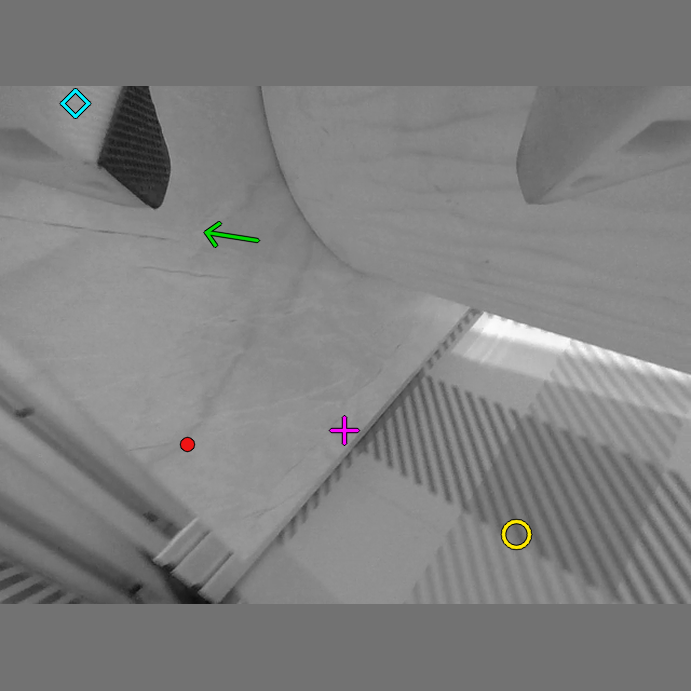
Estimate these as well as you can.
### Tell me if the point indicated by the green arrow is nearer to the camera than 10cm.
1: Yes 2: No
2: No

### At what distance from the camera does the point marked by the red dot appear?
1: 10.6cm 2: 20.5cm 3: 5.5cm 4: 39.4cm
2: 20.5cm

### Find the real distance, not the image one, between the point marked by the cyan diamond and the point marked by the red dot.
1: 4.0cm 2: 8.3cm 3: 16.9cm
3: 16.9cm

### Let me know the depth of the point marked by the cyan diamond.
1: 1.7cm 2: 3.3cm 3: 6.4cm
3: 6.4cm

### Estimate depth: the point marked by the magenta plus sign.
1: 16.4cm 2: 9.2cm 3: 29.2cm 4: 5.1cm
3: 29.2cm

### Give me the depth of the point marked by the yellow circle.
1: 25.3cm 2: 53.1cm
1: 25.3cm

